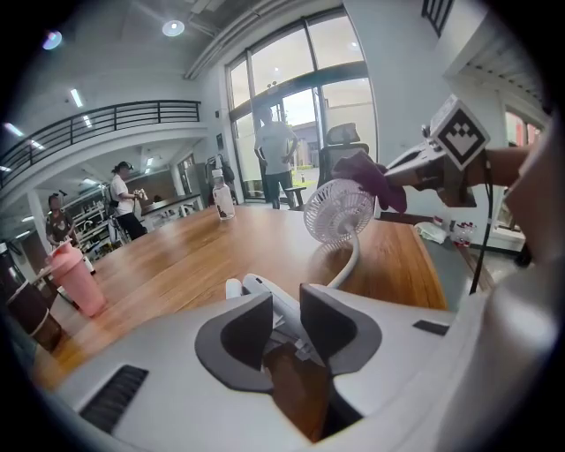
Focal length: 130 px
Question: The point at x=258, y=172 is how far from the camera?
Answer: 3.43 meters.

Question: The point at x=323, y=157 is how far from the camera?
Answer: 1.26 meters.

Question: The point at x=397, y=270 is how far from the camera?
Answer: 0.18 meters.

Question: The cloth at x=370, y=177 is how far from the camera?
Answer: 0.20 meters.

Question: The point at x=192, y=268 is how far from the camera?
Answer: 0.26 meters.

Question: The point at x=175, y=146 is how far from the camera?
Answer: 3.38 meters.

